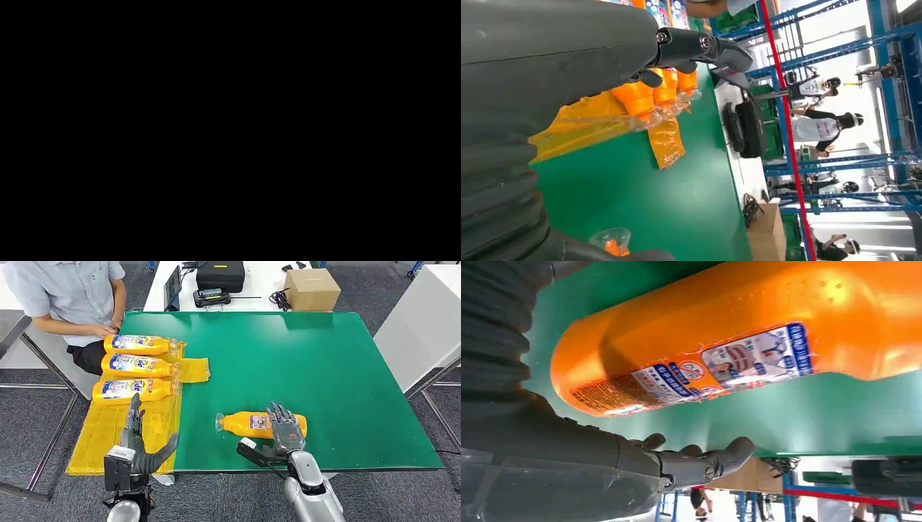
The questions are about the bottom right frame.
Q: Does pixel (788, 505) or pixel (869, 465) sit farther from the camera?
A: pixel (788, 505)
Q: What's the depth to pixel (870, 480) in meters?
A: 0.706 metres
Q: i need the depth for pixel (756, 460)
Report lengths in meters.
A: 0.750 metres
